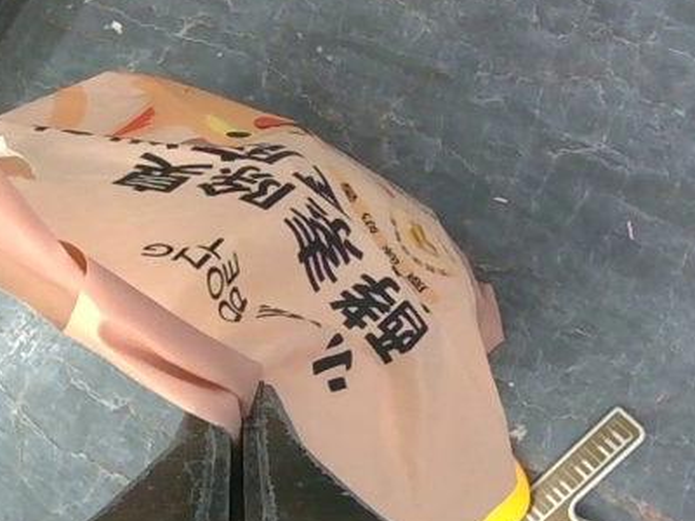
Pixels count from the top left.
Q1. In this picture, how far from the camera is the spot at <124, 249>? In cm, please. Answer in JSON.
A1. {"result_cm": 16.0}

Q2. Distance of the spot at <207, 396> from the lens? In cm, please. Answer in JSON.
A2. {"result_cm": 12.0}

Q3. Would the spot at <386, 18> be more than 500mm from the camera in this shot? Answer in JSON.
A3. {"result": false}

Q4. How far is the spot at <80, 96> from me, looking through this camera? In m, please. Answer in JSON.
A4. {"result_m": 0.298}

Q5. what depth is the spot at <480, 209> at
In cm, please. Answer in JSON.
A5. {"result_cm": 40.7}

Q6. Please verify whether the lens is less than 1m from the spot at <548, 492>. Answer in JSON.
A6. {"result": true}

